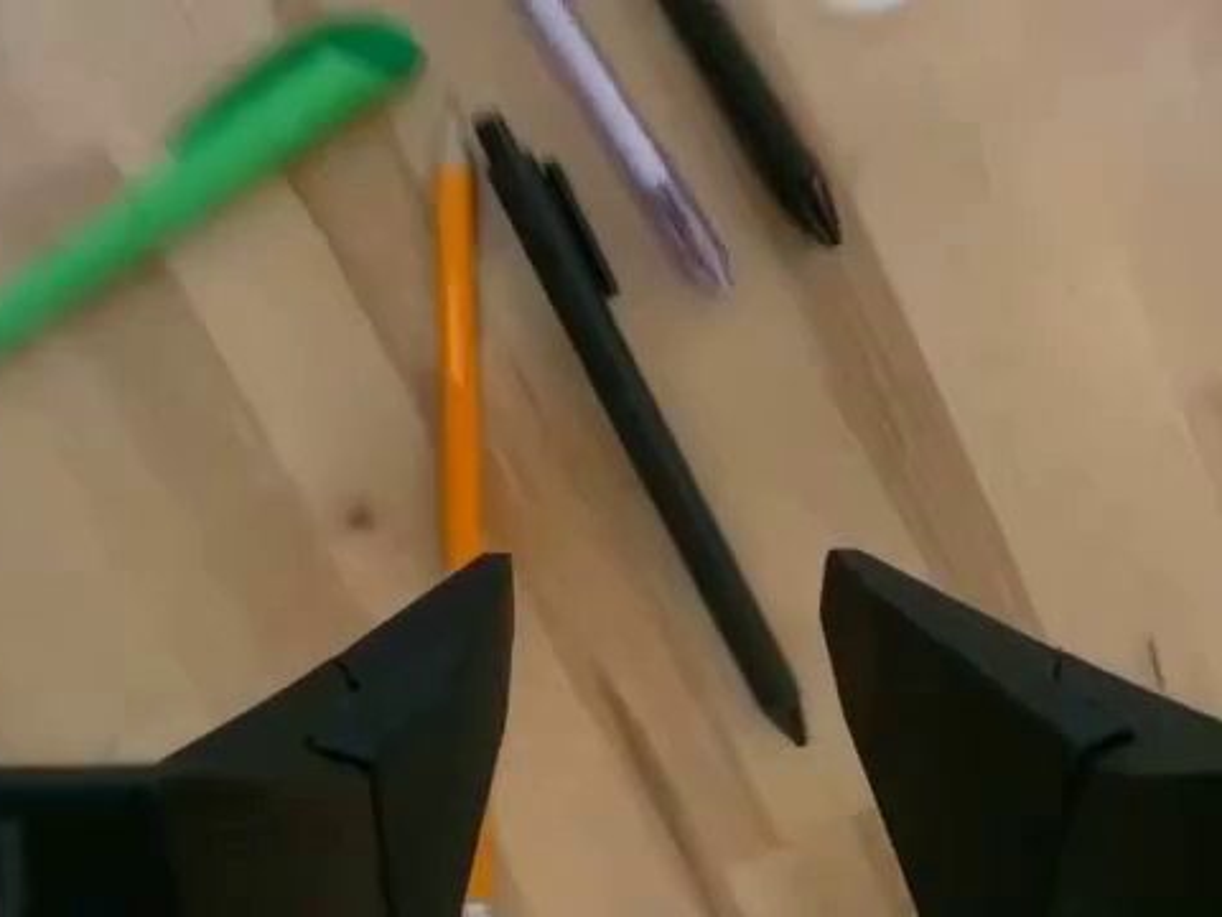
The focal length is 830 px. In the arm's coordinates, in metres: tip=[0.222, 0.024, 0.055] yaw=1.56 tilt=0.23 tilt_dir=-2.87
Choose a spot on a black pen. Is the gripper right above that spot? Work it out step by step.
Black pen: at (640, 436)
Spot straight below the gripper: (682, 508)
Error right in the picture ~ -0.008 m
Error up in the picture ~ 0.014 m
Picture right, in the arm's axes = (cos(yaw), sin(yaw)) = (cos(1.56), sin(1.56)) = (0.011, 1.000)
Picture up, in the arm's axes = (-sin(yaw), cos(yaw)) = (-1.000, 0.011)
Move = error right * picture right + error up * picture up = -0.008 * (0.011, 1.000) + 0.014 * (-1.000, 0.011) = (-0.014, -0.008) m
New position = tip + move = (0.222, 0.024) + (-0.014, -0.008) = (0.208, 0.016) m
Distance to move = sqrt((-0.014)**2 + (-0.008)**2) = 0.016 m
Lined up (within 0.02 m)? 0.016 < 0.02, so yes
